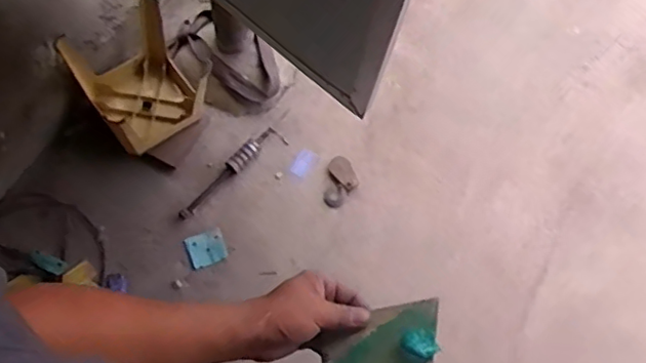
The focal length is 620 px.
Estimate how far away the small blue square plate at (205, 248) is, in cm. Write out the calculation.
Edges: (188, 255), (224, 242)
True size: about 10.6 cm
Size in pixels = sqrt((224 - 188)^2 + (255 - 242)^2) = 38 px
Depth = focal length * true size / size in pixels = 620 * 10.6 / 38 = 172.9 cm
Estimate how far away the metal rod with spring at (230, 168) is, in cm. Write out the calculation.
Edges: (178, 214), (283, 136)
True size: about 37.6 cm
Size in pixels = sqrt((283 - 178)^2 + (214 - 136)^2) = 131 px
Depth = focal length * true size / size in pixels = 620 * 37.6 / 131 = 178.0 cm
